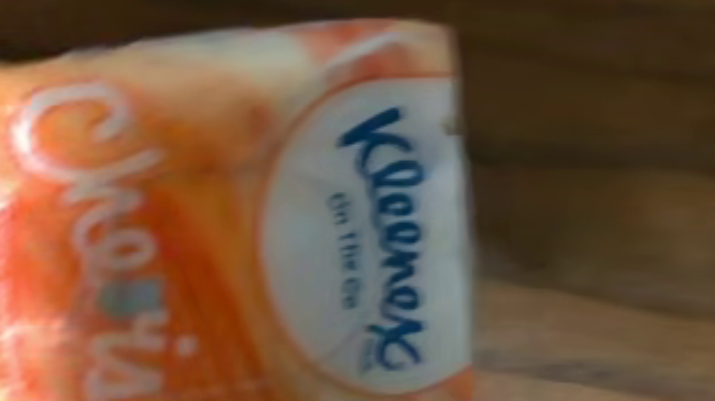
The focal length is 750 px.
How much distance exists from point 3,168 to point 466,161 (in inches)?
2.47

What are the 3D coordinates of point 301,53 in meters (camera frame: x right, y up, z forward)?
(-0.006, 0.015, 0.080)

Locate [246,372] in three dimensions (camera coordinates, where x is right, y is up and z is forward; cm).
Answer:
(-1.2, -1.9, 8.2)

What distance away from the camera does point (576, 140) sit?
11.6 cm

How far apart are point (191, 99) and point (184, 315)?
0.02m

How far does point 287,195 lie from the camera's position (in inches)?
3.14

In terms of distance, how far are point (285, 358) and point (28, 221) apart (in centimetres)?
2.9

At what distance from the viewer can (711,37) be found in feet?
0.38

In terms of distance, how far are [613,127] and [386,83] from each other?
2.06 inches

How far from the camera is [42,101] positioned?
79mm

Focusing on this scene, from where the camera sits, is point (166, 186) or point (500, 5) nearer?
point (166, 186)

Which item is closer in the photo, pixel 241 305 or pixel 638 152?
pixel 241 305

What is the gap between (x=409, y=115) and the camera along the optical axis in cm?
8.1

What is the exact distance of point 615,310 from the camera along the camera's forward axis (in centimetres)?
12.1

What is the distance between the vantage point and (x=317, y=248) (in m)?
0.08

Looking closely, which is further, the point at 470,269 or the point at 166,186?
the point at 470,269

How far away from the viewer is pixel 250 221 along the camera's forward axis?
8.0 centimetres

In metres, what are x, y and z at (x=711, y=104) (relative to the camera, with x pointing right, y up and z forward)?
(0.059, 0.016, 0.117)

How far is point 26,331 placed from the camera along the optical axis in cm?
8.1

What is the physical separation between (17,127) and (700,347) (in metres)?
0.11
